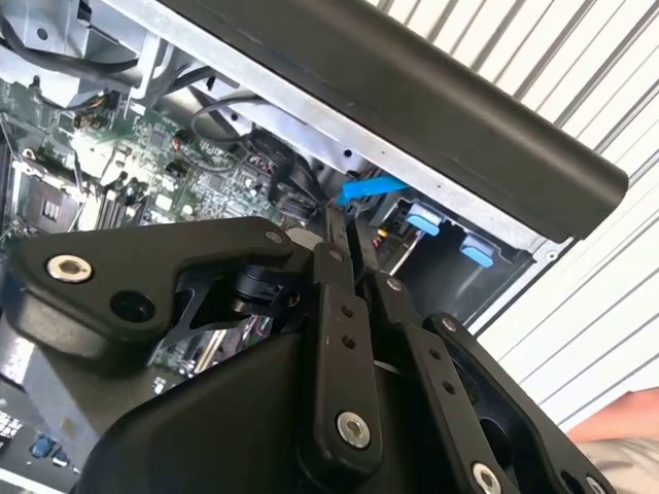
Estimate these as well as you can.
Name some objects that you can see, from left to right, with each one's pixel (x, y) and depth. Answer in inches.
- black cable: [80, 69]; 8.1 in
- black cable: [103, 67]; 8.4 in
- green circuit board: [127, 140]; 13.7 in
- black cable: [162, 91]; 8.2 in
- black cable: [198, 74]; 8.6 in
- black cable: [201, 166]; 13.7 in
- black cable: [227, 101]; 9.3 in
- black cable: [227, 129]; 13.1 in
- blue plastic clip: [418, 215]; 7.5 in
- blue plastic clip: [473, 247]; 7.7 in

